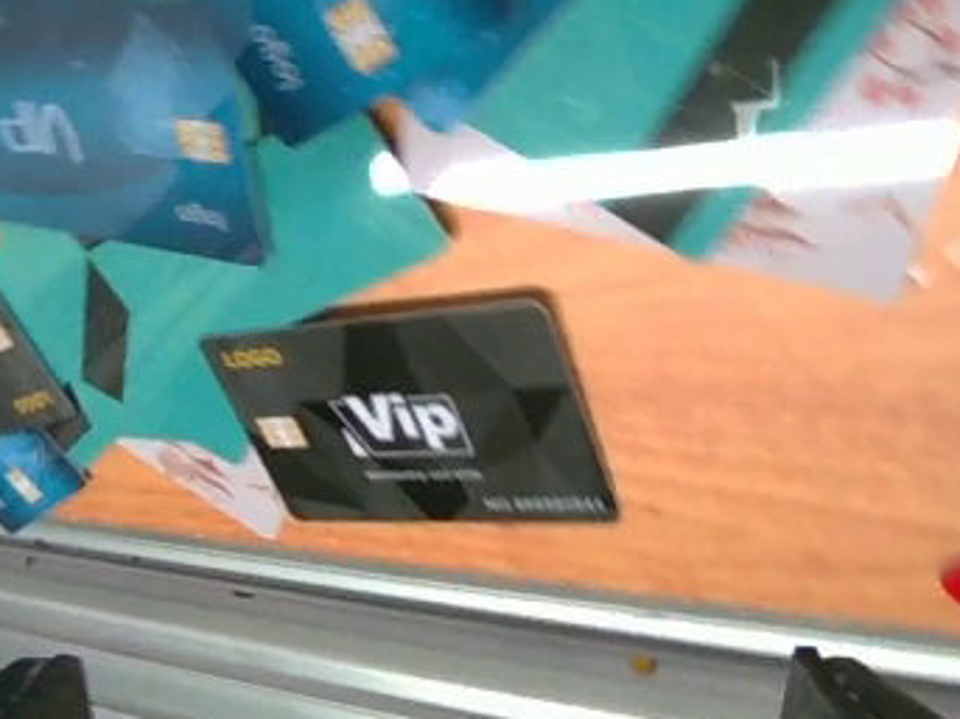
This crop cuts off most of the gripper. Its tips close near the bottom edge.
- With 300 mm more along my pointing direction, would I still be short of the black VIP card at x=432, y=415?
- no
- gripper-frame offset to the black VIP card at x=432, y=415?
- left by 1 mm; down by 44 mm; forward by 126 mm
